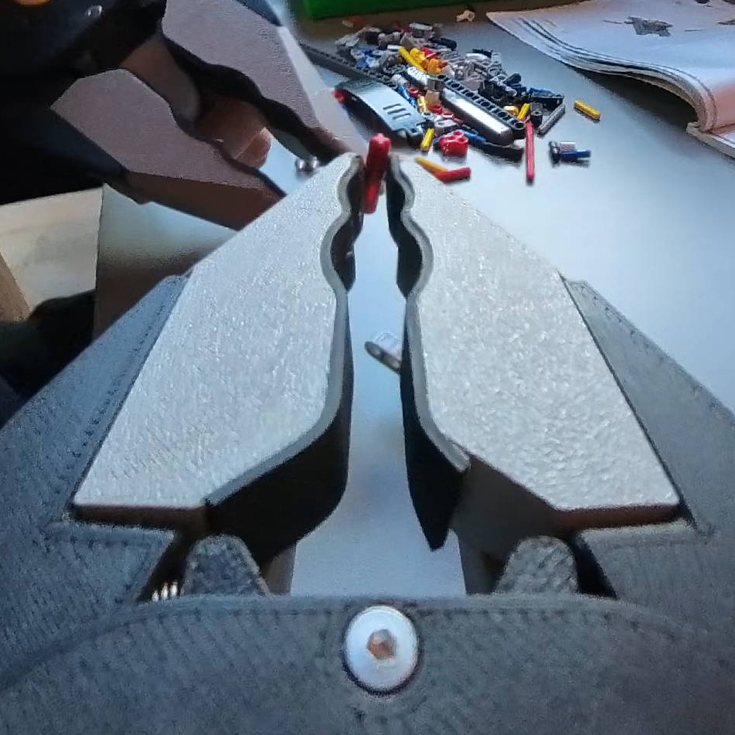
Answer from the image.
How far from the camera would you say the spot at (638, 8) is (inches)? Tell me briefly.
The spot at (638, 8) sits 19.7 in from the camera.
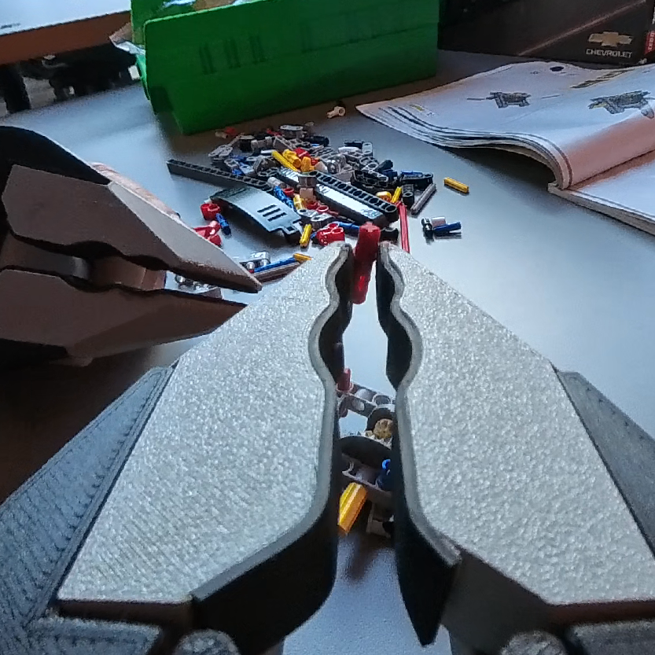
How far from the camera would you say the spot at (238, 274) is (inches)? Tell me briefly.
The spot at (238, 274) sits 8.6 in from the camera.
